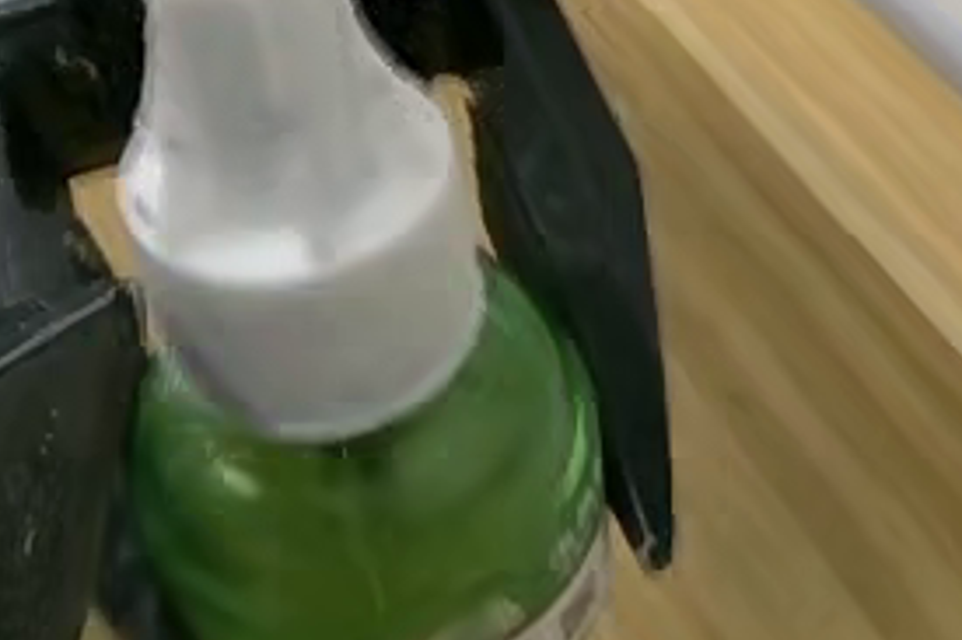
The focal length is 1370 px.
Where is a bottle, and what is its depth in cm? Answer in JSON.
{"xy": [369, 477], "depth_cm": 10.9}
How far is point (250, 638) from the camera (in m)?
0.11
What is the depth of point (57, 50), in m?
0.15
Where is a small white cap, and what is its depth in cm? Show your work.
Location: (299, 204)
Edge pixels: (119, 195), (440, 110)
Size in pixels = √((440 − 119)² + (195 − 110)²) = 332 px
Physical size ≈ 2.5 cm
Distance from the camera = focal length × physical size / size in pixels = 1370 × 2.5 / 332 = 10.3 cm
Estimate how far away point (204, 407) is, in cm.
10.8
